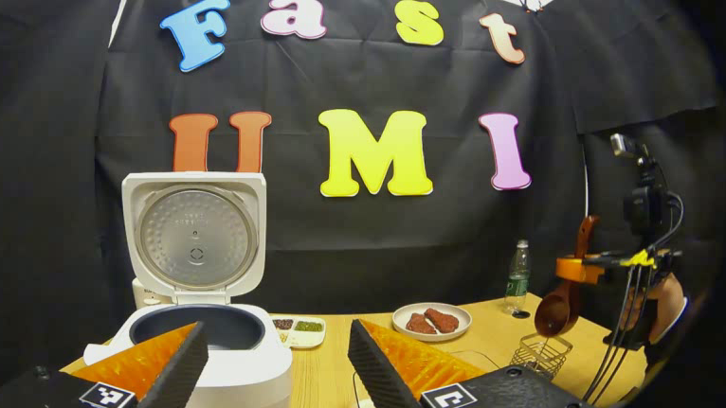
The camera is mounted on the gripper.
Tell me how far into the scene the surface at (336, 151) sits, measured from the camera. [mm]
It's about 912 millimeters away.

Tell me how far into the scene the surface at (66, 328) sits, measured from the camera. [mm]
It's about 476 millimeters away.

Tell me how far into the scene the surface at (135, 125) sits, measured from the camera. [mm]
It's about 735 millimeters away.

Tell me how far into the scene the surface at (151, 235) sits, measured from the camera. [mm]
It's about 384 millimeters away.

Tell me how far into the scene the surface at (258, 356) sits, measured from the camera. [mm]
It's about 250 millimeters away.

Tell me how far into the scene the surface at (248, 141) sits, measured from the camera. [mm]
It's about 853 millimeters away.

